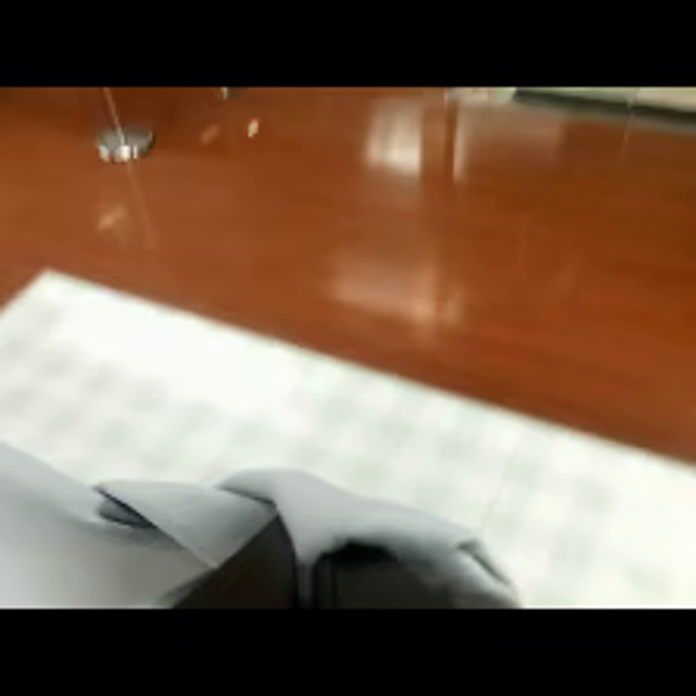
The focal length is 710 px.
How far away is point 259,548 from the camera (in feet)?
0.526
